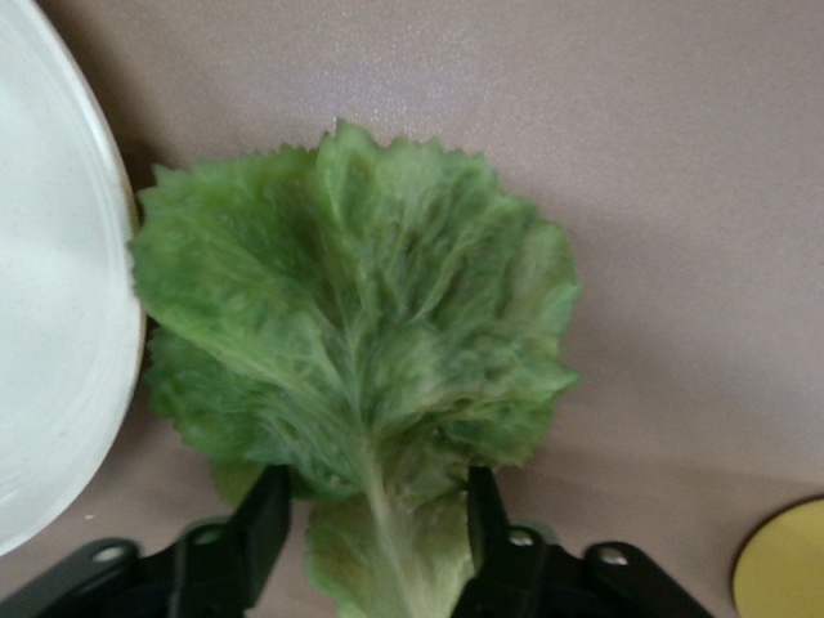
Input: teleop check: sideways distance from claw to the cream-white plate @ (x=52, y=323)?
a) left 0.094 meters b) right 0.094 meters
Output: a)
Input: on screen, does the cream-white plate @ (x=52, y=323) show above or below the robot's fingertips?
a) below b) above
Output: b)
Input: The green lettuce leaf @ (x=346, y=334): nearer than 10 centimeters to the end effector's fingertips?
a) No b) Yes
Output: b)
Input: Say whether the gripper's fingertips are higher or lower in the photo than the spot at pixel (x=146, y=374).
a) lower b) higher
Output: a)
